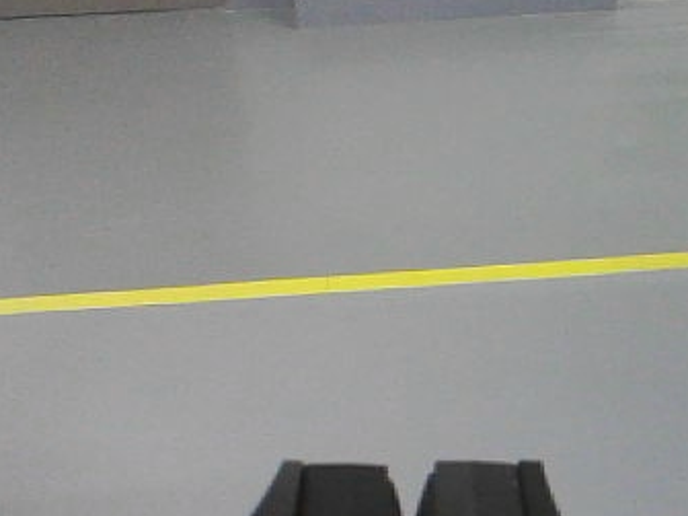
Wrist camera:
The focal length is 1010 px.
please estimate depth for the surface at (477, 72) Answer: 2.60 meters
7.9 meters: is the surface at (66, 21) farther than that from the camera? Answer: nope
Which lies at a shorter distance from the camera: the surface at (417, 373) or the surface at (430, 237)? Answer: the surface at (417, 373)
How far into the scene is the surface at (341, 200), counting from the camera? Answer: 2.07 meters
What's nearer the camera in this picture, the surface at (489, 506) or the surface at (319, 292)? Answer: the surface at (489, 506)
